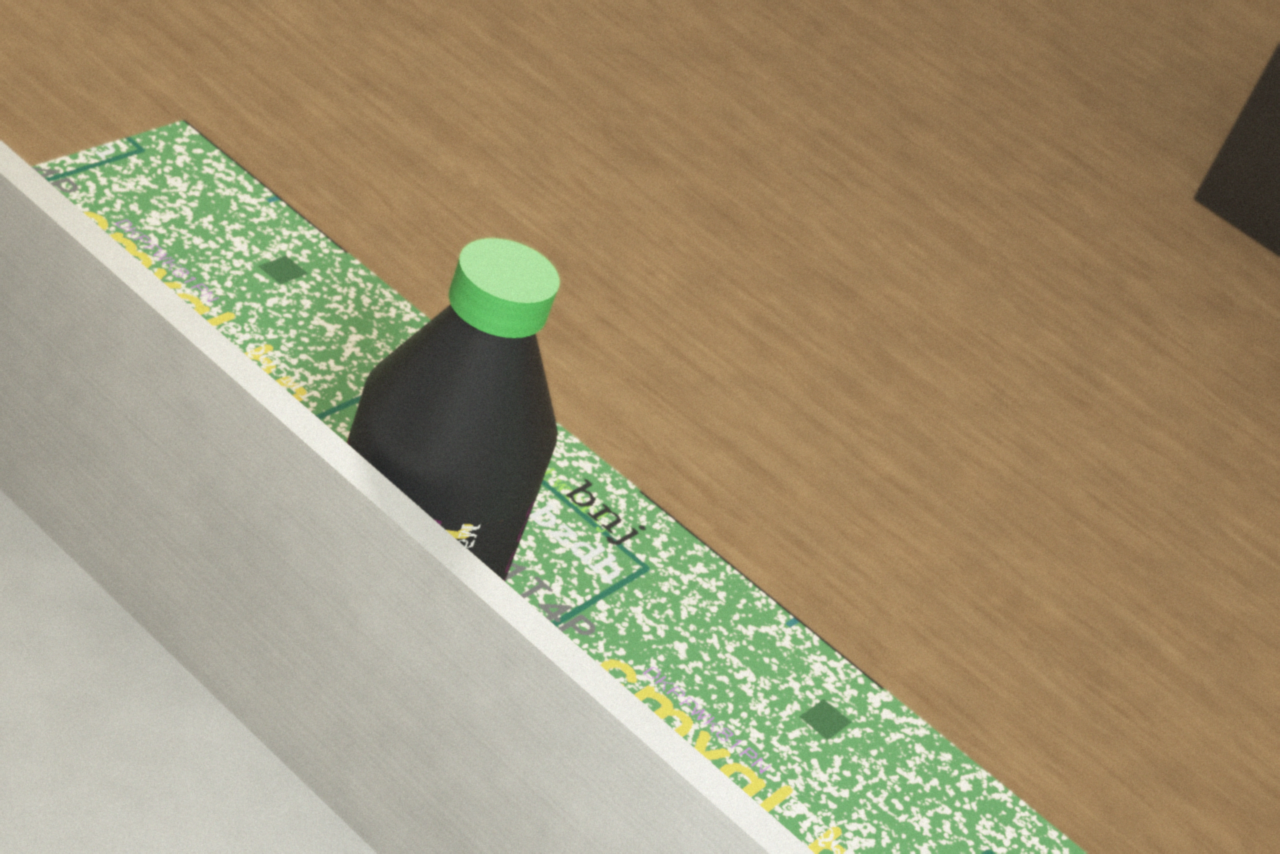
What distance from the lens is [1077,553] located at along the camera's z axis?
2.440 m

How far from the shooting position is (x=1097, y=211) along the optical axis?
3.024 m

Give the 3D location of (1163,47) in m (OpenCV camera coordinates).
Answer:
(0.784, -0.568, 3.478)

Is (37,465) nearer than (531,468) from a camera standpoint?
No

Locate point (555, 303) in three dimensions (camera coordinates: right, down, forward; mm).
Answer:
(-91, -133, 2494)

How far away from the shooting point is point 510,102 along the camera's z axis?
9.123ft

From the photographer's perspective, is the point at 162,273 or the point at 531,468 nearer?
the point at 531,468

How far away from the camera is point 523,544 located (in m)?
0.863

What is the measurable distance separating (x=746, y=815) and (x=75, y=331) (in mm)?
274

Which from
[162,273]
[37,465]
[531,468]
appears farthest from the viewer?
[162,273]

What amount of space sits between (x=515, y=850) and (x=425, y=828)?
38 mm

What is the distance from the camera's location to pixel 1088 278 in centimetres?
288.5

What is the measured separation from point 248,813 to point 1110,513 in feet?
6.230

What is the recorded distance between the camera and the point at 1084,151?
123.70 inches

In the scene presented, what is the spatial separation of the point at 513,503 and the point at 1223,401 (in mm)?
2189

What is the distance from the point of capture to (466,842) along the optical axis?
2.283ft

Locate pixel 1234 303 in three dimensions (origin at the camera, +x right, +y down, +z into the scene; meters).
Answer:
(0.755, -0.157, 2.950)

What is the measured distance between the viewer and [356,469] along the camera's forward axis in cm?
68.1

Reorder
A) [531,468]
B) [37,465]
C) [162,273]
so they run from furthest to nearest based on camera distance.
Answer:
[162,273]
[37,465]
[531,468]

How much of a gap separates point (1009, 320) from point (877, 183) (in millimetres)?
273

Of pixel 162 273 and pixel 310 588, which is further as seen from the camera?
pixel 162 273

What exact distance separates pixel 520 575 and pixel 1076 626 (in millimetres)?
1578

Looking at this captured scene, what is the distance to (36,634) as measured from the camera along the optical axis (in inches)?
29.61
